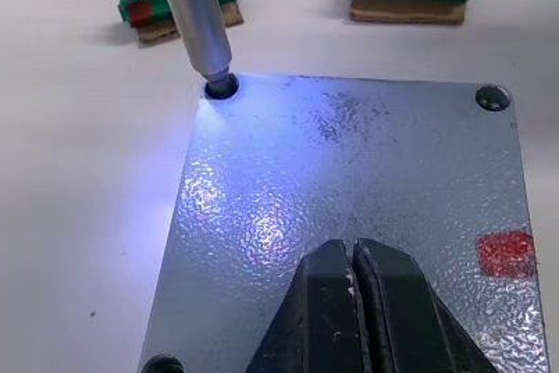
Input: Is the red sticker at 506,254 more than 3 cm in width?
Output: no
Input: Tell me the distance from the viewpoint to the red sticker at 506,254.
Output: The red sticker at 506,254 sits about 10.4 cm away.
